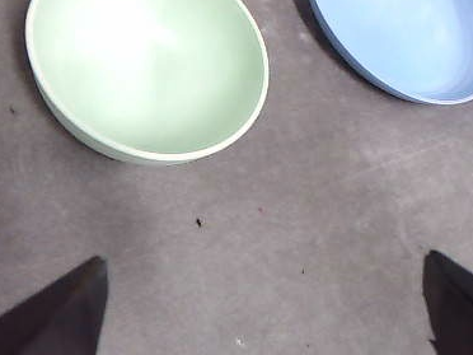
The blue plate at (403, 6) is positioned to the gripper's right.
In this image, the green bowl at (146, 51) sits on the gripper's left.
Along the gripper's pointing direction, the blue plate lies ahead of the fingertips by 41.0 cm.
